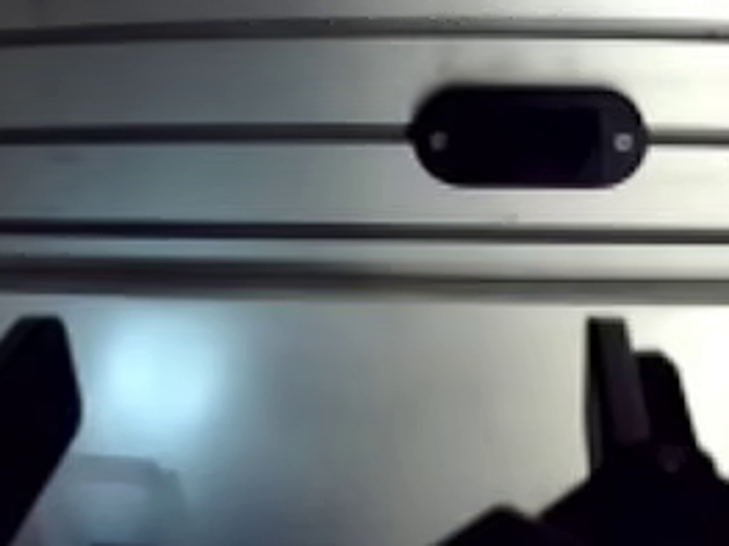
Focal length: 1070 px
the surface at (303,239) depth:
51.6 cm
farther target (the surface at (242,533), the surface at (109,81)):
the surface at (242,533)
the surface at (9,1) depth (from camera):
47.9 cm
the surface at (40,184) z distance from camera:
52.2 cm
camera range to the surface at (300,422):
55.2 cm
